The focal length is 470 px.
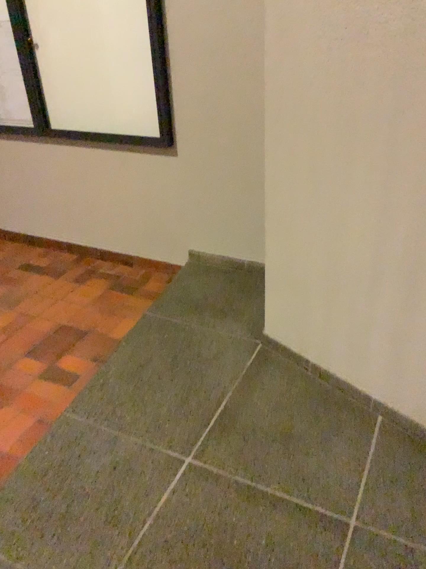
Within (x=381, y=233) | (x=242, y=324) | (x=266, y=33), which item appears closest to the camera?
(x=381, y=233)

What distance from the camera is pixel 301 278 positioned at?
1921mm

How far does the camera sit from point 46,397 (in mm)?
2234

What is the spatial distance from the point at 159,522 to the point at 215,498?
192 mm

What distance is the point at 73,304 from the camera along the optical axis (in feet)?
9.63

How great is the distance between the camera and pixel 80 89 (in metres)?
2.85

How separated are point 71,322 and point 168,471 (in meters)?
1.37

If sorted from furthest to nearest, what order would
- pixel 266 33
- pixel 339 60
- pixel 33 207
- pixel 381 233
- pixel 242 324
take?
1. pixel 33 207
2. pixel 242 324
3. pixel 266 33
4. pixel 381 233
5. pixel 339 60

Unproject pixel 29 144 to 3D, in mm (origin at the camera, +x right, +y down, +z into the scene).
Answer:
(-1265, -923, 3268)

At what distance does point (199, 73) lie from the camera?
2.46 meters

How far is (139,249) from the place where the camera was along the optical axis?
3236 mm

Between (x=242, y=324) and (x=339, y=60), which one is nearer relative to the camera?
(x=339, y=60)

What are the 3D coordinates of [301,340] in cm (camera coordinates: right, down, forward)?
(39, 27, 205)

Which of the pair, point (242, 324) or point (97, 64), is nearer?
point (242, 324)

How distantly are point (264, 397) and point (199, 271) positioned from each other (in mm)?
1108

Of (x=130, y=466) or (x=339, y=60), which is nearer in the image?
(x=339, y=60)

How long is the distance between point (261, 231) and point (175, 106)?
2.79ft

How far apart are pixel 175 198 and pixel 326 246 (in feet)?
4.52

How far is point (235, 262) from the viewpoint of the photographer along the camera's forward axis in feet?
9.52

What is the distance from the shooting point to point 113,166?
119 inches

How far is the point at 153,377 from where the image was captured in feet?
6.84

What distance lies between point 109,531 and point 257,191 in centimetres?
181

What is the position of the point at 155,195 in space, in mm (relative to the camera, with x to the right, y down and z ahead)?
(-357, -519, 2977)
